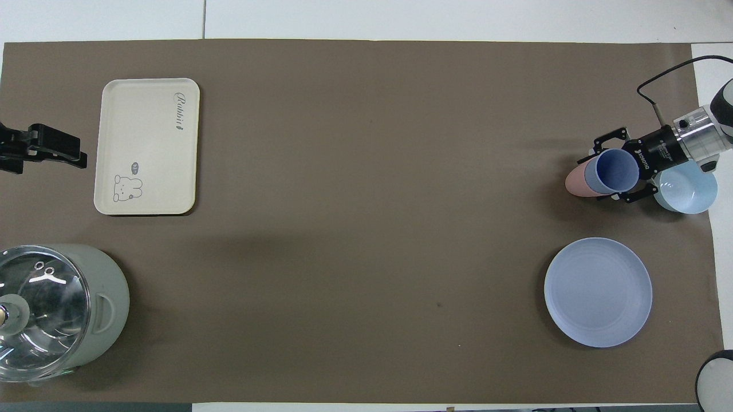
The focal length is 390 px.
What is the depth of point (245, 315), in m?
0.835
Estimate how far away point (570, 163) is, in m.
0.866
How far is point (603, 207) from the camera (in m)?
0.852
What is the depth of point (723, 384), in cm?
42.8
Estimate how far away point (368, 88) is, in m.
0.889
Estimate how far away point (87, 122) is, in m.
0.882
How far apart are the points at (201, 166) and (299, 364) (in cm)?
47.4
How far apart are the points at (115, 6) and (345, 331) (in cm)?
91.7
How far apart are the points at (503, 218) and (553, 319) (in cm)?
23.0
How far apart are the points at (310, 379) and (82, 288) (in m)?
0.460
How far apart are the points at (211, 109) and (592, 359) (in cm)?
98.2
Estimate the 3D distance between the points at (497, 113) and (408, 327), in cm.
51.1
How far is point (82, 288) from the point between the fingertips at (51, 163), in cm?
27.1
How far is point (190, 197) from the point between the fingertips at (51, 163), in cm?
30.9
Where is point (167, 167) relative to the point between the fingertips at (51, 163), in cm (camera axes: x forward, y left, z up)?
31.6, -0.1, 2.5
